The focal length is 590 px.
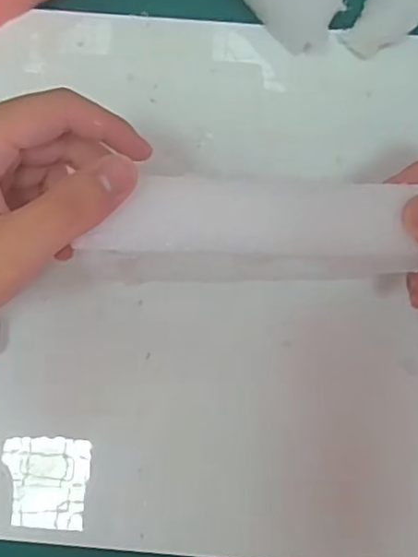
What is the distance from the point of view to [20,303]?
0.325m

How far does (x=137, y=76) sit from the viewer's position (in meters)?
0.346

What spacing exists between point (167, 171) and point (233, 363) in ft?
0.379

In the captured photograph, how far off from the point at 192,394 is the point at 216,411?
1.6cm

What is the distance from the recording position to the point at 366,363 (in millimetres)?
326

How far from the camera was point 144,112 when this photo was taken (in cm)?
34.4

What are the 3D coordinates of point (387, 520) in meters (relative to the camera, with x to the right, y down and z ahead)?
(0.095, 0.130, 0.320)

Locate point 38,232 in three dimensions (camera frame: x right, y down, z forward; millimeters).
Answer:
(-64, -17, 218)

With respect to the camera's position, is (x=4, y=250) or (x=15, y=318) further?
(x=15, y=318)

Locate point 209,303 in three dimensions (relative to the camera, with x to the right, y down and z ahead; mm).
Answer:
(-1, 15, 332)

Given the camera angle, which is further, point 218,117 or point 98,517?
point 218,117

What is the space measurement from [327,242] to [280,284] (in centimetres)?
3.5

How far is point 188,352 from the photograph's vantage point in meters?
0.329

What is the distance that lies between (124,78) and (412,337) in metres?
0.217

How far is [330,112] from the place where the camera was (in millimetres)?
348

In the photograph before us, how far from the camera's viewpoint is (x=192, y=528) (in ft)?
1.034

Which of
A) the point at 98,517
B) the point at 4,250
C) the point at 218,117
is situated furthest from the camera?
the point at 218,117

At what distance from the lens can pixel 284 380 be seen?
329 mm

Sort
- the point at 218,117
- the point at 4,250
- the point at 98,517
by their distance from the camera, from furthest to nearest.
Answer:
the point at 218,117, the point at 98,517, the point at 4,250

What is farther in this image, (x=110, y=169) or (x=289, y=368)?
(x=289, y=368)

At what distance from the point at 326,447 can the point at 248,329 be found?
0.251ft

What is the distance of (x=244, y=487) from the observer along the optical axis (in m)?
0.322

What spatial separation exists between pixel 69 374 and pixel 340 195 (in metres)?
0.182
